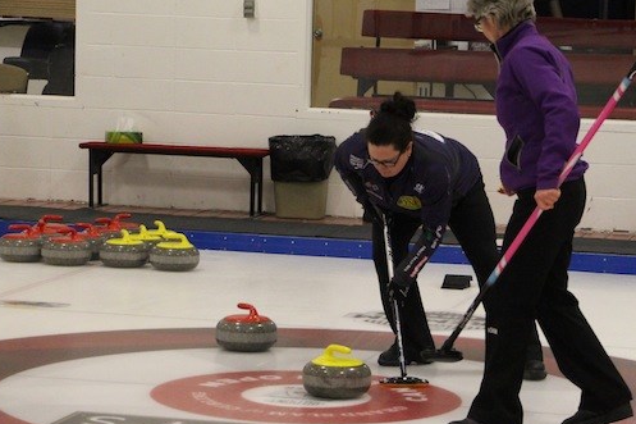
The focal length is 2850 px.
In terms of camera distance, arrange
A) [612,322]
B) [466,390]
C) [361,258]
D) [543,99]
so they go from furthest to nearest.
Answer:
[361,258]
[612,322]
[466,390]
[543,99]

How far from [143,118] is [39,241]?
15.4 ft

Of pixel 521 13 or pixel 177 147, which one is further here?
pixel 177 147

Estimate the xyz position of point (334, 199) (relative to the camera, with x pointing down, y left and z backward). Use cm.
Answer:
(-9, -12, -1978)

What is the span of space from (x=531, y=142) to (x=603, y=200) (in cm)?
1060

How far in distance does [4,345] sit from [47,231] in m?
4.89

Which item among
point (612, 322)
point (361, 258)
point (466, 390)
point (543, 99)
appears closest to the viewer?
point (543, 99)

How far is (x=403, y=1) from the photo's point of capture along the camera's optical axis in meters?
20.0

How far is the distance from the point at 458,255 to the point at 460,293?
94.4 inches

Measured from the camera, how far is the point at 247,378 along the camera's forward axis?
1005cm

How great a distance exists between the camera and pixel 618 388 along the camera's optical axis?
8591 mm

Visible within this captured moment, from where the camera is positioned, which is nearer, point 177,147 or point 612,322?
point 612,322

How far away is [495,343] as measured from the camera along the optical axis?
330 inches

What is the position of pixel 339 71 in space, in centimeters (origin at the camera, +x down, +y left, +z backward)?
(-99, -15, -2004)

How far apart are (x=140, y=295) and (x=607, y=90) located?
6375 millimetres

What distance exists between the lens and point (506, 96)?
8431mm

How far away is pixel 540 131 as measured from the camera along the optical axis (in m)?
8.37

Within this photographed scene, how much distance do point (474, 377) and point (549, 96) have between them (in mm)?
2574

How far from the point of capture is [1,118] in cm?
2049

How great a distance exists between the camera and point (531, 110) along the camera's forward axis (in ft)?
27.4

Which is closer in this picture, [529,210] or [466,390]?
[529,210]

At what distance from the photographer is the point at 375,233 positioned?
1083 centimetres

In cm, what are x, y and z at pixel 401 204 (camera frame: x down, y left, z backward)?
(-3, -30, -1017)
